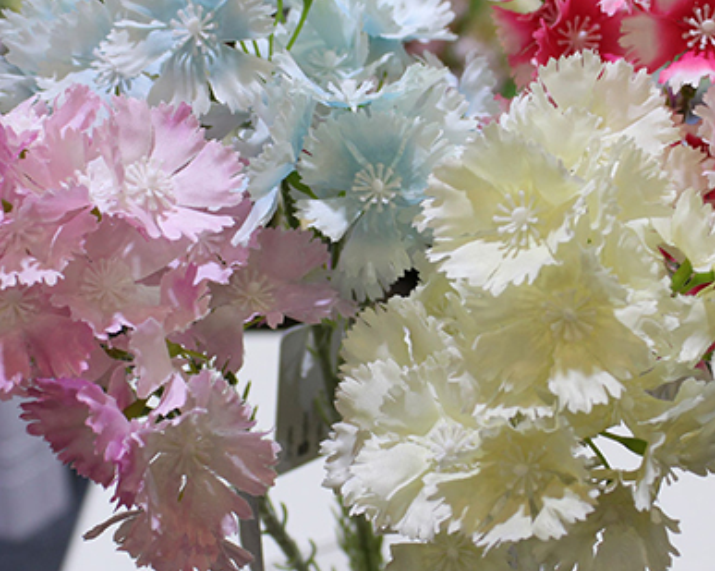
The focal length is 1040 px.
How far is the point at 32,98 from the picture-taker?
39 centimetres

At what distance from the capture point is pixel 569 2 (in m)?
0.41

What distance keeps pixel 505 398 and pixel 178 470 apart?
0.11 metres

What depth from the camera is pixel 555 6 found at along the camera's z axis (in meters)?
0.42

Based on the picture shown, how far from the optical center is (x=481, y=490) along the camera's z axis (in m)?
0.33

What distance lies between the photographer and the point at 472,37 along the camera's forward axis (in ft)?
5.61

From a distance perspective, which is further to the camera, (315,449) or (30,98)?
(315,449)

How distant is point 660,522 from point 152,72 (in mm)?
239

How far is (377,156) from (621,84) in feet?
0.30

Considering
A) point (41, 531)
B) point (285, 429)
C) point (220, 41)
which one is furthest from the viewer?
point (41, 531)

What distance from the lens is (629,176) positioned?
0.32m

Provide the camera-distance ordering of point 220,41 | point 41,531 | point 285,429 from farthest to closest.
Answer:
point 41,531
point 285,429
point 220,41

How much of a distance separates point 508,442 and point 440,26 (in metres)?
0.19

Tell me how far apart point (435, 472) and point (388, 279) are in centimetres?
8

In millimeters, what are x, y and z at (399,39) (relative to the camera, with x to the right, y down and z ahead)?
(18, -102, 430)

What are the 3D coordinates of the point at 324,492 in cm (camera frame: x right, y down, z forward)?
(-2, 12, 60)

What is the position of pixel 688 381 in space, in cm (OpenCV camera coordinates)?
(10, 3, 33)

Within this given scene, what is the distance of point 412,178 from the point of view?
1.26 feet

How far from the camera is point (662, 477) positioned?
0.33m

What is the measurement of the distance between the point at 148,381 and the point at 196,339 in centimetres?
4

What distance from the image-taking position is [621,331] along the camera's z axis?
1.01ft

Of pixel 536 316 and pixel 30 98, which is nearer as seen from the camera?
pixel 536 316
